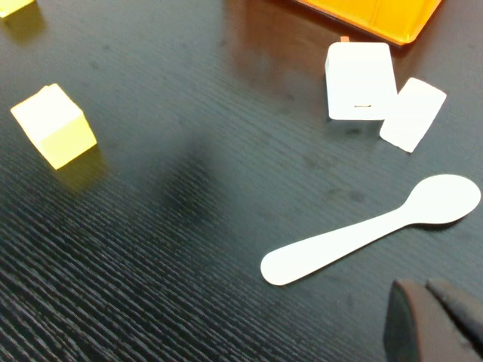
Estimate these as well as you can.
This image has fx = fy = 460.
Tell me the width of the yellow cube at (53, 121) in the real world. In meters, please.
about 0.038 m
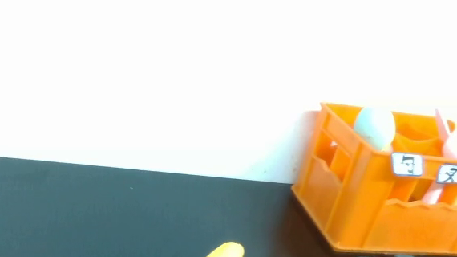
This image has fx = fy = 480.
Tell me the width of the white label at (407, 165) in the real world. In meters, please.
about 0.023 m
